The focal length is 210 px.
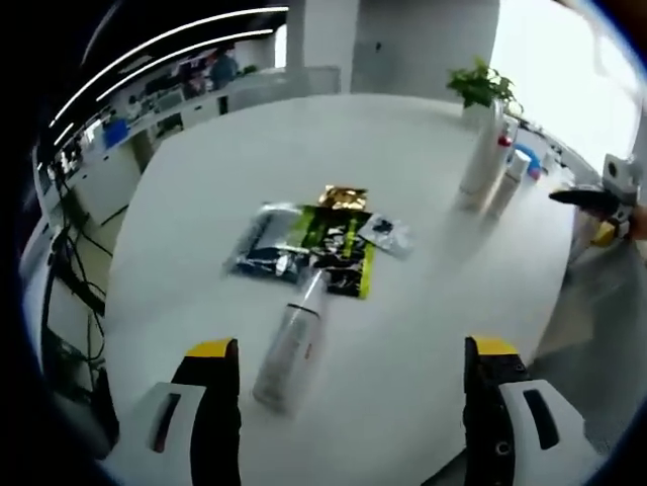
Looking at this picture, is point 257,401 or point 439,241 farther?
point 439,241

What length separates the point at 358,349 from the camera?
0.17 meters

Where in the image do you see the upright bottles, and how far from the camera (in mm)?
[483,154], 225 mm

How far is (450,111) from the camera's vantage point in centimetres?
92.2

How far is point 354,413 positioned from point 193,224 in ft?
1.01

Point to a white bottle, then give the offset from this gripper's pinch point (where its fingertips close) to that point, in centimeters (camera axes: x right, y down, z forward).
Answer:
(292, 345), offset (-3.5, 2.0, 1.8)

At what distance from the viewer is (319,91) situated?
59.15 inches

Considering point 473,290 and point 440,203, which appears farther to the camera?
point 440,203

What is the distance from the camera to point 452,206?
0.31 m

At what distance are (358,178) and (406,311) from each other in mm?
229

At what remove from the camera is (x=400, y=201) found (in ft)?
0.99

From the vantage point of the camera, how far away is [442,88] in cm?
177.8

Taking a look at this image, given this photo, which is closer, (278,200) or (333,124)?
(278,200)

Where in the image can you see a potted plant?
[483,84]

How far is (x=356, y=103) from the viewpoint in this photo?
0.74 m

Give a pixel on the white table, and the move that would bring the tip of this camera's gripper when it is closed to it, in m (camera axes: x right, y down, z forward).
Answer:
(202, 172), offset (-0.291, -0.209, 0.227)

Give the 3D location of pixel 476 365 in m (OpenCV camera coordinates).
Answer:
(0.056, 0.049, 0.069)

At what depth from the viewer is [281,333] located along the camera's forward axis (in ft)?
0.48

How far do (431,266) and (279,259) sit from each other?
0.553ft

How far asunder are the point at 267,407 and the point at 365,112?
0.80m

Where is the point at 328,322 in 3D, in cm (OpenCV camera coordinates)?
(-1.5, 6.6, 18.5)
